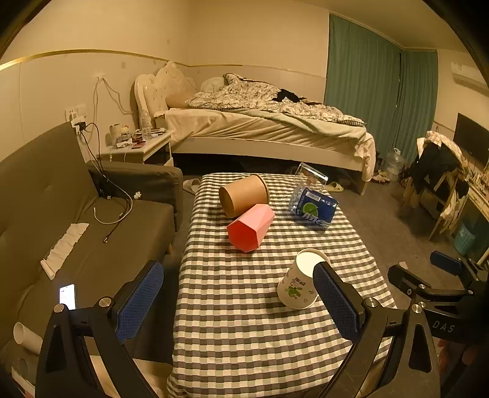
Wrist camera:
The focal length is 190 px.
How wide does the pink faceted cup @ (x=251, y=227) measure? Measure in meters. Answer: 0.059 meters
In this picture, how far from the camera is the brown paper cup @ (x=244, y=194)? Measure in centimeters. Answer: 39.3 centimeters
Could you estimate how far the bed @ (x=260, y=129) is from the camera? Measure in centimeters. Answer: 135.8 centimeters
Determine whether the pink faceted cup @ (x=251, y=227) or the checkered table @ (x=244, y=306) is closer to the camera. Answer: the checkered table
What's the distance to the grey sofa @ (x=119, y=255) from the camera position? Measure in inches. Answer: 21.8 inches
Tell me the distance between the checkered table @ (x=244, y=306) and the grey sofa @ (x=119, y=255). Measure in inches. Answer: 20.3 inches
